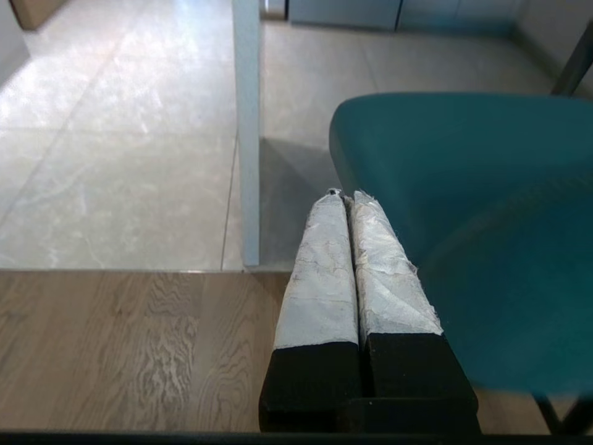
Query: The spot at pixel (90, 216) and the spot at pixel (539, 31): which is further from the camera?
Result: the spot at pixel (539, 31)
Query: closest to cam between the spot at pixel (182, 406) and the spot at pixel (83, 235)?
Result: the spot at pixel (182, 406)
Query: the camera and the spot at pixel (514, 62) less than 1 m apart?
Result: no
Query: How far away from the viewer does the spot at pixel (451, 54) sit?
Result: 2.25 m
Query: What's the distance from my viewpoint to the spot at pixel (442, 30)?
Result: 2.49 m
